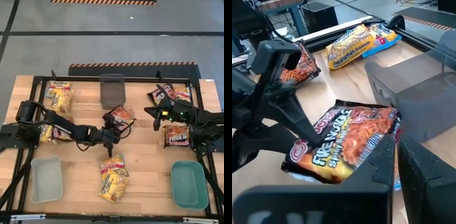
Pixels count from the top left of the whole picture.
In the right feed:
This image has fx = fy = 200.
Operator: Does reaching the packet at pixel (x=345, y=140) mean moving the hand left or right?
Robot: left
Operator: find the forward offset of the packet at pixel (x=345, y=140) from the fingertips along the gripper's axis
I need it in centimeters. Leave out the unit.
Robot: 10.2
